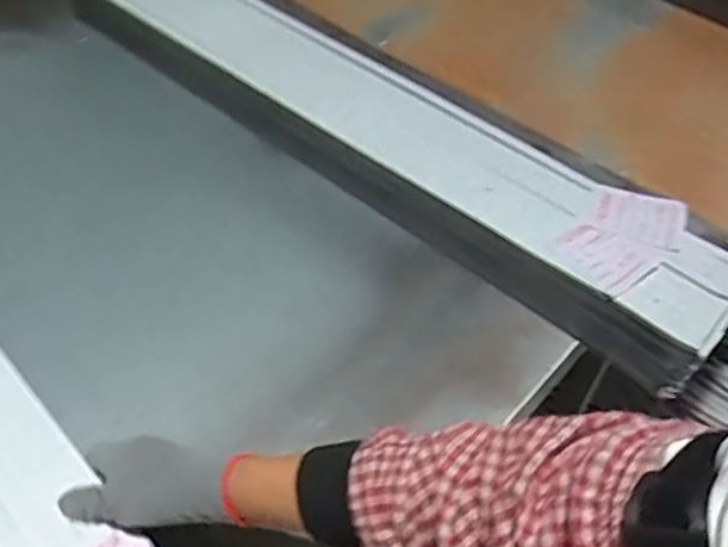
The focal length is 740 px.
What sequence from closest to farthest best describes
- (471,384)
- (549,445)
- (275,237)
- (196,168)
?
(549,445) → (471,384) → (275,237) → (196,168)

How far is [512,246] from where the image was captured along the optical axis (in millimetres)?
764

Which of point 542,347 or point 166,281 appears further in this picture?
point 166,281

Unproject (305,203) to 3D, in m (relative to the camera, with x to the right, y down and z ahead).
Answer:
(-0.074, -0.089, 0.934)

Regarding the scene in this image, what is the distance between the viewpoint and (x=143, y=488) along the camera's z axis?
0.567m

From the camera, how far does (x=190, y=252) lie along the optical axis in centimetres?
95.8

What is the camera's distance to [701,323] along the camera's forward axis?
707mm

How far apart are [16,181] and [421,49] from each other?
2.594 ft

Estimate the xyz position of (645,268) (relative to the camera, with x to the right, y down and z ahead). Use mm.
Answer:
(286, -5, 737)

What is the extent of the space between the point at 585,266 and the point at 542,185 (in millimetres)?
122

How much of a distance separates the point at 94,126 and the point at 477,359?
0.668m

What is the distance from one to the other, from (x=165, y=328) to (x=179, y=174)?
0.305 m

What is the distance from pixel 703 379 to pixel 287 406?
1.256 meters

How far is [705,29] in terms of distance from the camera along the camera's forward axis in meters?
1.204

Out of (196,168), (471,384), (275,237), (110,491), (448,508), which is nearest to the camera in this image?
(448,508)

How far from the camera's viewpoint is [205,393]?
74.3 centimetres

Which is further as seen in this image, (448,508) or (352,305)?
(352,305)

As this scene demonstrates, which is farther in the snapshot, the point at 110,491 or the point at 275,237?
the point at 275,237

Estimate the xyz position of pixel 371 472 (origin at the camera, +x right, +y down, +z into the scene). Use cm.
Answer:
(0.4, 11.7, 43.8)

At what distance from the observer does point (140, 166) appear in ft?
3.542

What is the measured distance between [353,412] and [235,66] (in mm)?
487

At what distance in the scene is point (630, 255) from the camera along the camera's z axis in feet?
2.445

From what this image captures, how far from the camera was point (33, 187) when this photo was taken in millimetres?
1065
